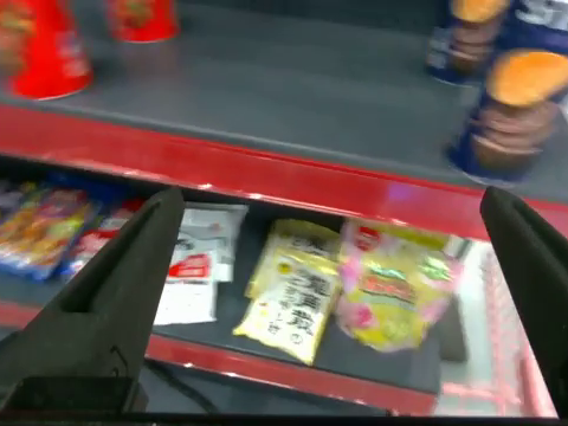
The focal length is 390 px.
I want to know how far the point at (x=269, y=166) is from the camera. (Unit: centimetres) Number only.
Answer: 31.3
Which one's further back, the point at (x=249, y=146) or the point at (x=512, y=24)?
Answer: point at (x=249, y=146)
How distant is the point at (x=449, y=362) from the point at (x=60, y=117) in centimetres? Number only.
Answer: 110.6
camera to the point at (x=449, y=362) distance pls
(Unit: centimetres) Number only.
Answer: 107.2
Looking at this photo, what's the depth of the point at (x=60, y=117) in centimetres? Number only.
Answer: 33.6
